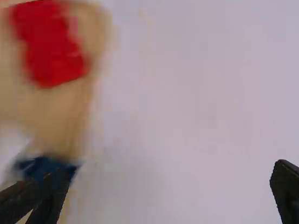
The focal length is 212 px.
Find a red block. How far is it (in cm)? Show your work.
Position in the image: (51, 45)
Edges: (35, 0), (60, 84)
Size in pixels = sqrt((60 - 35)**2 + (84 - 0)**2) = 88 px
Real size ~ 9.8 cm
Distance = focal length * real size / size in pixels = 212 * 9.8 / 88 = 23.6 cm
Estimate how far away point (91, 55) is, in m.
0.25
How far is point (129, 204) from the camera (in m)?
0.22
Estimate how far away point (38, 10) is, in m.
0.23
